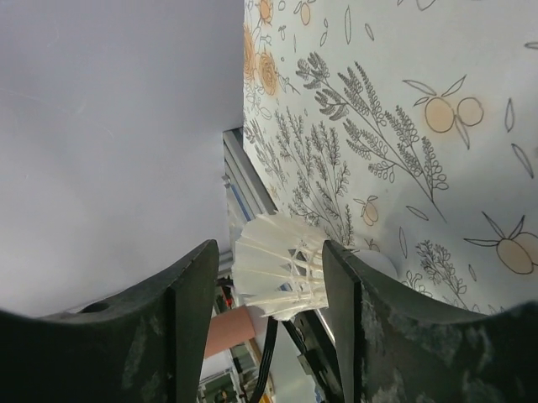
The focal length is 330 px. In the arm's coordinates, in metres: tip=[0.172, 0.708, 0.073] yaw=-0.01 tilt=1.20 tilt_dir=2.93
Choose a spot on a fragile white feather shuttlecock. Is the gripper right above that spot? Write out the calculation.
Fragile white feather shuttlecock: at (277, 269)
Where the gripper would land: (362, 219)
Gap right in the image ≈ -0.009 m
Gap up in the image ≈ -0.027 m
Image right, in the arm's axes = (cos(yaw), sin(yaw)) = (cos(-0.01), sin(-0.01)) = (1.000, -0.010)
Image up, in the arm's axes = (-sin(yaw), cos(yaw)) = (0.010, 1.000)
Move = gap right * image right + gap up * image up = -0.009 * (1.000, -0.010) + (-0.027) * (0.010, 1.000) = (-0.009, -0.027) m
Goal = tip + move = (0.172, 0.708) + (-0.009, -0.027) = (0.163, 0.681) m
Distance to move = sqrt((-0.009)^2 + (-0.027)^2) = 0.028 m
Lined up (within 0.02 m)? 0.028 >= 0.02, so no
